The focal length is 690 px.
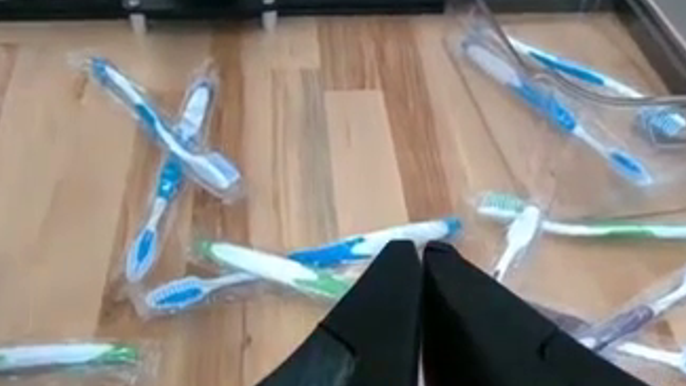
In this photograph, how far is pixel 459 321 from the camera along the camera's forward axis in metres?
0.080

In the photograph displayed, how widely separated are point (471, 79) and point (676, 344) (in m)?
0.244

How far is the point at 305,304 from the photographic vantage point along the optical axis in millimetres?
378

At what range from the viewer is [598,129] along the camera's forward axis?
0.478 meters

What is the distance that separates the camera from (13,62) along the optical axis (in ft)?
1.698

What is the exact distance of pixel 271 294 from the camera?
38.1cm

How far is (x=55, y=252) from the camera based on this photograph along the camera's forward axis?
0.395m

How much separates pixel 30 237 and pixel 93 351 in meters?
0.095

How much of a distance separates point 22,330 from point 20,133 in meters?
0.160

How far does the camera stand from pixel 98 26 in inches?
21.89

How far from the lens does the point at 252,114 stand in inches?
19.10

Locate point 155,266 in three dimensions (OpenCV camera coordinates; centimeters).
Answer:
(-10.6, 4.1, 39.2)

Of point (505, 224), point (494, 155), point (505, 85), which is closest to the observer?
point (505, 224)

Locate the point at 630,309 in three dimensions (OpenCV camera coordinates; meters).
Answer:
(0.159, 0.064, 0.381)

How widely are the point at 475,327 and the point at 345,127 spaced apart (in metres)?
0.408

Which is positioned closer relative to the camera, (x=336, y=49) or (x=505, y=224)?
(x=505, y=224)

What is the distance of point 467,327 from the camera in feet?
0.251

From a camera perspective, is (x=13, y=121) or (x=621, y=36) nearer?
(x=13, y=121)

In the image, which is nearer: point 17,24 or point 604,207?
point 604,207

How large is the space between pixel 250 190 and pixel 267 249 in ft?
0.166

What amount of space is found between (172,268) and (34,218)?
0.309 feet

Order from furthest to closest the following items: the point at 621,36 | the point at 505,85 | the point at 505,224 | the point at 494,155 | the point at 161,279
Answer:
1. the point at 621,36
2. the point at 505,85
3. the point at 494,155
4. the point at 505,224
5. the point at 161,279

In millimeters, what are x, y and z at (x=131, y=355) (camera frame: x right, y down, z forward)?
(-105, 81, 351)
